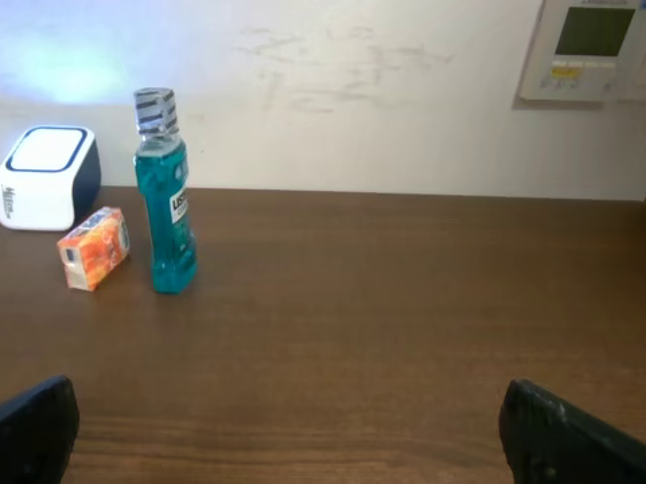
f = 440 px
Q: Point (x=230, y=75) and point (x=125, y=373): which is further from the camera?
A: Point (x=230, y=75).
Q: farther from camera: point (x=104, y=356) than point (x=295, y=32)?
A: No.
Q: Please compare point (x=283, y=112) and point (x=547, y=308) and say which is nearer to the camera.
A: Point (x=547, y=308).
